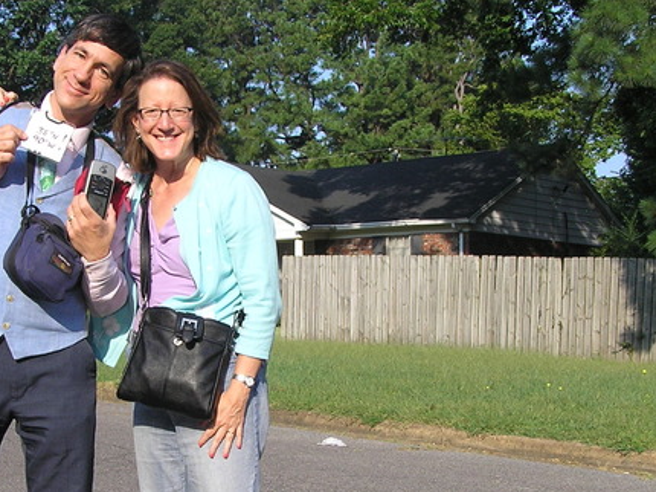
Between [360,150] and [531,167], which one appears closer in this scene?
[531,167]

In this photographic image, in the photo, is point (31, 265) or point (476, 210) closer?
point (31, 265)

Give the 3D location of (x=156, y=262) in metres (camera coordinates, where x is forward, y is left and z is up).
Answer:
(3.55, 0.53, -0.05)

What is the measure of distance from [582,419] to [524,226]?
21196 millimetres

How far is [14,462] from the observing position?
26.7 feet

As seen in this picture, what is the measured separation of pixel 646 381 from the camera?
533 inches

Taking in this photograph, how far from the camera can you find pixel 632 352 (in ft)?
59.9

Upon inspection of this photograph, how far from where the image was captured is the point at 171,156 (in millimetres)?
3504

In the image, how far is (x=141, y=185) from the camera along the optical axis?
3.63 meters

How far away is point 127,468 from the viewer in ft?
26.5

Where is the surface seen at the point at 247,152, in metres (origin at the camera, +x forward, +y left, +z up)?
(57.67, 3.98, 4.64)

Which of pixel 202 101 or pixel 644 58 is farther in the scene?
pixel 644 58

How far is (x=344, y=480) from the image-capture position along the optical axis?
782 cm

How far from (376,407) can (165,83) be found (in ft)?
25.2

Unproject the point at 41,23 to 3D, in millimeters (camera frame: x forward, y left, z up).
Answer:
(54070, 13312, 10312)

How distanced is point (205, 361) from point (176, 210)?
18.5 inches

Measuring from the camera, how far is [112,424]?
34.9 feet

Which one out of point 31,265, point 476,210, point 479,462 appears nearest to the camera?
point 31,265

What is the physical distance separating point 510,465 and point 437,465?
1.87ft

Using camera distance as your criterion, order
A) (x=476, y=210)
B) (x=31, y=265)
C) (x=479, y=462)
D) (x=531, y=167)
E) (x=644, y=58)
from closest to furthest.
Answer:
(x=31, y=265) < (x=479, y=462) < (x=644, y=58) < (x=531, y=167) < (x=476, y=210)

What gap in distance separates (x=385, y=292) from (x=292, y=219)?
30.5 feet

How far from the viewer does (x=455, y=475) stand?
26.7ft

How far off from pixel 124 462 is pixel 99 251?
5275 mm
